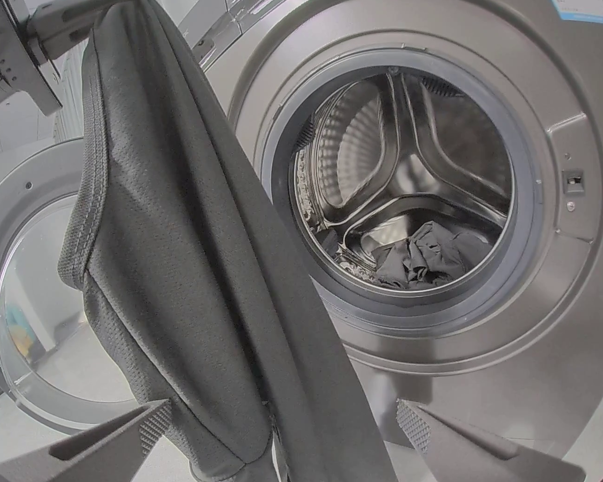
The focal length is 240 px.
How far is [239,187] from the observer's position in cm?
11.4

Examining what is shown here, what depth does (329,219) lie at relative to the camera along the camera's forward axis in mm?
646

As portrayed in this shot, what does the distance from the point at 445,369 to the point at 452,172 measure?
365mm

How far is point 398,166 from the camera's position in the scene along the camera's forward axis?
49.3 centimetres

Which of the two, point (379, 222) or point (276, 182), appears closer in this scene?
point (276, 182)

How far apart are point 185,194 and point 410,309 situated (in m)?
0.314

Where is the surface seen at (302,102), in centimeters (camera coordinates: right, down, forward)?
(0.3, -15.7, 26.1)

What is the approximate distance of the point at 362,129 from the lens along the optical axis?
517 millimetres

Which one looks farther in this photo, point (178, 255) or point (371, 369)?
point (371, 369)

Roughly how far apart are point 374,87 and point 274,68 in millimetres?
300

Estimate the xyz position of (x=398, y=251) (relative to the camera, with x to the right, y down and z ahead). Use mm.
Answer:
(185, 16, 446)

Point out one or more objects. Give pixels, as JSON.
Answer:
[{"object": "garment", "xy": [205, 298]}]

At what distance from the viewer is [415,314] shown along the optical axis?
28.9cm

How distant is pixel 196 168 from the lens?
0.336 ft

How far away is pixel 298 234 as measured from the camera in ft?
1.274

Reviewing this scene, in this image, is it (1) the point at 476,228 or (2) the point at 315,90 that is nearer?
(2) the point at 315,90

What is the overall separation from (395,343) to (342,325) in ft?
0.266

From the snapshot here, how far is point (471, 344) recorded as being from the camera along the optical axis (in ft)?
0.789
